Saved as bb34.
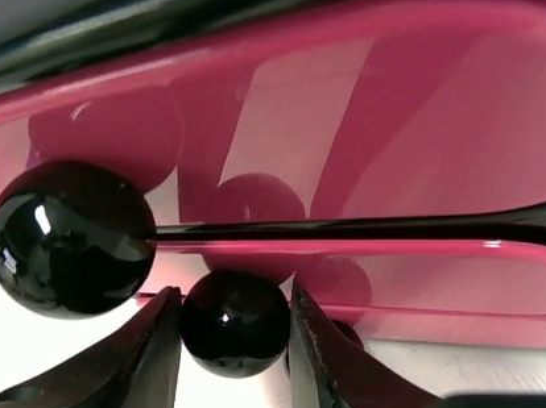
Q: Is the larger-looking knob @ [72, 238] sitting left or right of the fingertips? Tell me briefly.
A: The larger-looking knob @ [72, 238] lies to the gripper's left.
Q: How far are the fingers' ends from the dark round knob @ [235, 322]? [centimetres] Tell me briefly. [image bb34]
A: The dark round knob @ [235, 322] is located 1.7 cm from the end effector's fingertips.
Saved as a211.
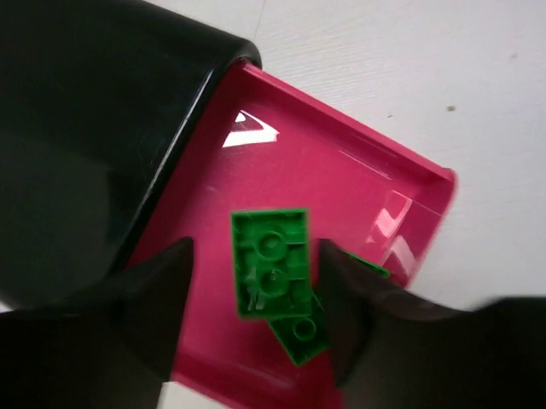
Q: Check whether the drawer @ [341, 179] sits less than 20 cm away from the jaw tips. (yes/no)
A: Yes.
